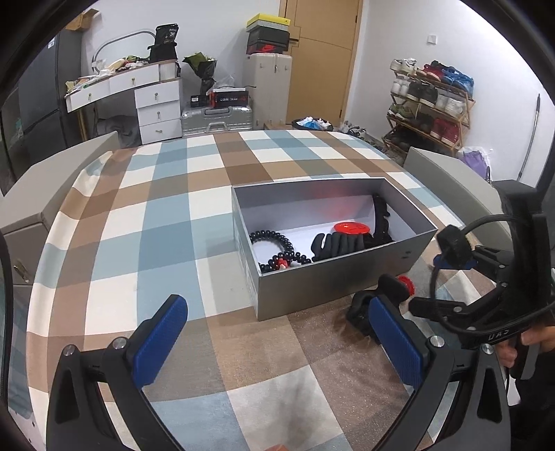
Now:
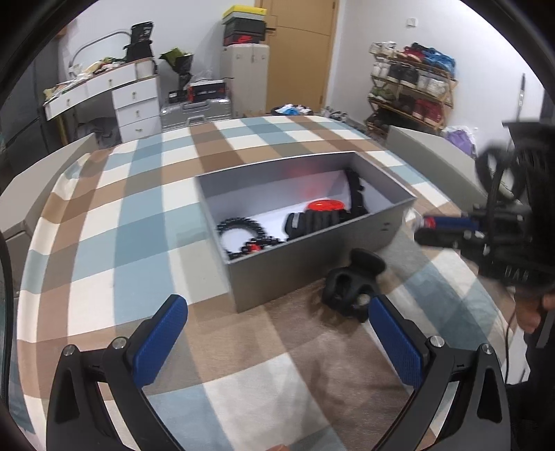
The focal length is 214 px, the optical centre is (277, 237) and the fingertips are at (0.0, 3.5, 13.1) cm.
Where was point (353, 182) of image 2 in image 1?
[379, 207]
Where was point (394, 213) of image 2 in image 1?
[416, 243]
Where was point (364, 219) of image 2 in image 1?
[388, 246]
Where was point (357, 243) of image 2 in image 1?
[380, 268]
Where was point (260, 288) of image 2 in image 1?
[287, 302]
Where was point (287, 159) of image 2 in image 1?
[317, 181]
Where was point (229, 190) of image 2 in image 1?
[259, 205]
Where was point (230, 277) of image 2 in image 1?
[258, 289]
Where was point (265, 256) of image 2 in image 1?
[294, 273]
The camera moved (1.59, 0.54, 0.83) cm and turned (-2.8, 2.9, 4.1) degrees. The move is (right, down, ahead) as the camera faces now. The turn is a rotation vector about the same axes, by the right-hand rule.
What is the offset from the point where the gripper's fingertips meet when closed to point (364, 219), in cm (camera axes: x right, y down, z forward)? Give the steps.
Match in image 1: (388, 246)
Lens distortion: too large to triangulate
Depth by eye ≈ 14.2 cm
Right of the camera ≈ 6.1 cm
Down from the camera ≈ -1.3 cm
From the fingertips = (right, down, depth) − fingertips = (6.1, -1.3, 14.2) − (0.0, 3.5, 13.1) = (6.1, -4.8, 1.1) cm
Between the fingers? no
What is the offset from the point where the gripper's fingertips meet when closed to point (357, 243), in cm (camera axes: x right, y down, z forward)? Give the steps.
Match in image 1: (380, 268)
Lens distortion: too large to triangulate
Depth by eye ≈ 16.3 cm
Right of the camera ≈ 6.4 cm
Down from the camera ≈ 0.5 cm
From the fingertips = (right, down, depth) − fingertips = (6.4, 0.5, 16.3) − (0.0, 3.5, 13.1) = (6.4, -3.0, 3.2) cm
Between the fingers? no
